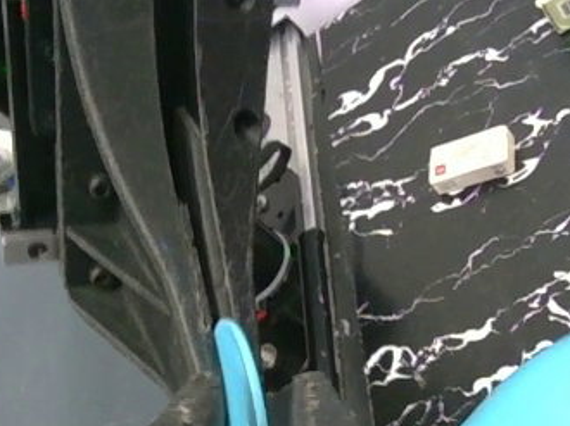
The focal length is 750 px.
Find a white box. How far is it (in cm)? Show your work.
Location: (472, 159)
Edge pixels: (428, 174), (514, 147)
Apparent size = √((514 - 428)² + (174 - 147)²) = 90 px
Real size ≈ 5.9 cm
Distance from the camera = focal length × real size / apparent size = 750 × 5.9 / 90 = 49.2 cm
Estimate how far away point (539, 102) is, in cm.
50.1
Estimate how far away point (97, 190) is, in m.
0.209
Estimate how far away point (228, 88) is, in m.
0.192
